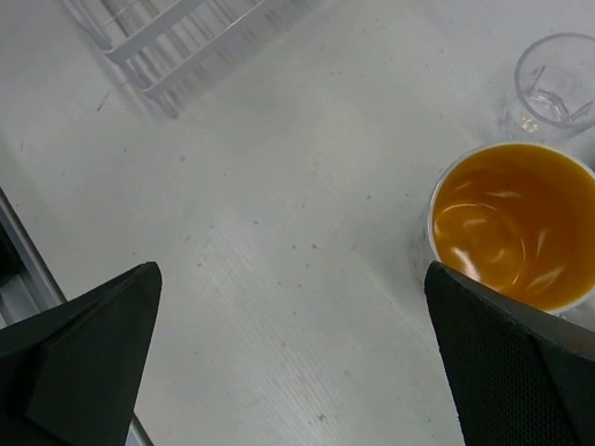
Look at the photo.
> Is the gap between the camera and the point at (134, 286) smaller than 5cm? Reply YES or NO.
NO
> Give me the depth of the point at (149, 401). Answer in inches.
13.6in
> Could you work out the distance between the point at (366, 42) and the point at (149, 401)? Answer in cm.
33.4cm
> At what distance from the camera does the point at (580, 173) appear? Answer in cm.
22.3cm
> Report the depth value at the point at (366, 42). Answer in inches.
14.7in
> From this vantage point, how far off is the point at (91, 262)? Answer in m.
0.375m
